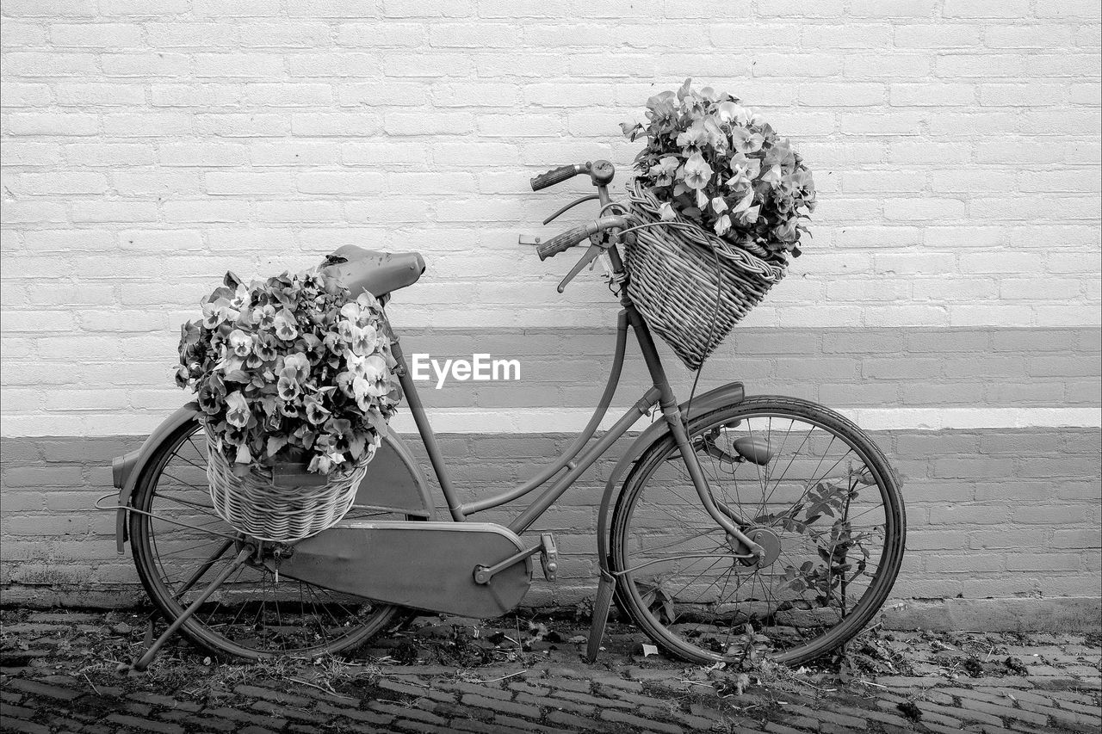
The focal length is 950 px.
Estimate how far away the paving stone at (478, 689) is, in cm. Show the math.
Endpoints: (437, 683), (512, 697)
Actual size ≈ 26.1 cm
Apparent size = √((512 - 437)² + (697 - 683)²) = 76 px
Depth = focal length · actual size / apparent size = 950 · 26.1 / 76 = 326.2 cm
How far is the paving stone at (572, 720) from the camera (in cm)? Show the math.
Endpoints: (547, 715), (598, 726)
Actual size ≈ 17.2 cm
Apparent size = √((598 - 547)² + (726 - 715)²) = 52 px
Depth = focal length · actual size / apparent size = 950 · 17.2 / 52 = 314.2 cm
